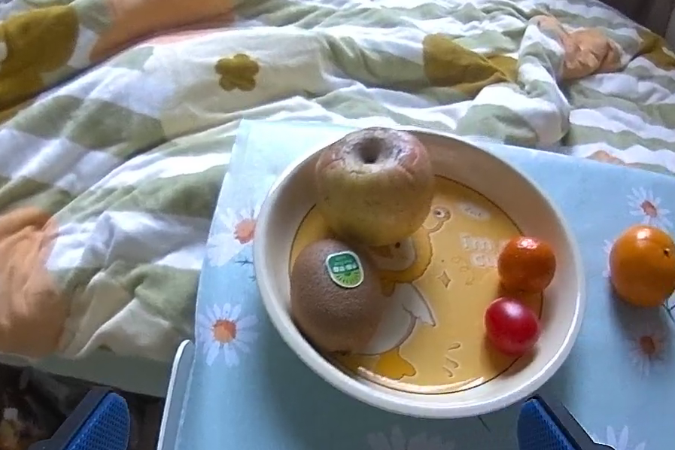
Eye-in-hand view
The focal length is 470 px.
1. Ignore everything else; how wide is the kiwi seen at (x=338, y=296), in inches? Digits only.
2.3
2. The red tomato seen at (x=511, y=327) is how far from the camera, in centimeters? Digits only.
24.0
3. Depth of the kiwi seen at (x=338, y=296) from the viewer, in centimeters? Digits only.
23.1
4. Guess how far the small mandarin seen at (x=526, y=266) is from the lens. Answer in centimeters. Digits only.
25.4
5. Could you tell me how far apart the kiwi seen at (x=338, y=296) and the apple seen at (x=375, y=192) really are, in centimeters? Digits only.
5.9
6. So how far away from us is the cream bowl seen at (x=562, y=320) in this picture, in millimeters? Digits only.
246
